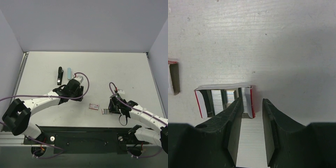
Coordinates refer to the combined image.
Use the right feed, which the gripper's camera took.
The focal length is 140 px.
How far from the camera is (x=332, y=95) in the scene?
0.144 m

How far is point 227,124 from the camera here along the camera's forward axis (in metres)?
0.076

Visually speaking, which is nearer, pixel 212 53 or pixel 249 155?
pixel 212 53

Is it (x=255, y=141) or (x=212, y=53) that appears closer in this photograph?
(x=212, y=53)

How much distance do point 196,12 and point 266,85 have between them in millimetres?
105

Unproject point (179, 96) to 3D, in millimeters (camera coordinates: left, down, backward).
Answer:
(93, 16, -178)

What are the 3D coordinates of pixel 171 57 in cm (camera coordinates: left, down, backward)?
(9.3, -3.1, -16.1)

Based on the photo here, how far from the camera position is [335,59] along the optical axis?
0.433ft

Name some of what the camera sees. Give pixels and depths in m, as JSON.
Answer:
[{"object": "scuffed white table", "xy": [301, 45], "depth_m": 0.133}, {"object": "small grey-framed open box", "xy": [224, 85], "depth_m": 0.162}]

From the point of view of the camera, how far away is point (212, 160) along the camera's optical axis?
2.13 inches

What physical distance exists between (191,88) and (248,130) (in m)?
0.088

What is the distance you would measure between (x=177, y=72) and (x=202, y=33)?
5.6 centimetres

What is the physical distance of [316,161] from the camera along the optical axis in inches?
1.22

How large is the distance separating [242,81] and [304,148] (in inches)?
4.84

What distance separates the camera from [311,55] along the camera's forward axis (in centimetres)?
13.5

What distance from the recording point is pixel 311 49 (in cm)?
13.3

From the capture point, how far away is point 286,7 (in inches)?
4.91

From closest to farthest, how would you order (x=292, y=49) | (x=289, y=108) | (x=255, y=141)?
(x=292, y=49)
(x=289, y=108)
(x=255, y=141)
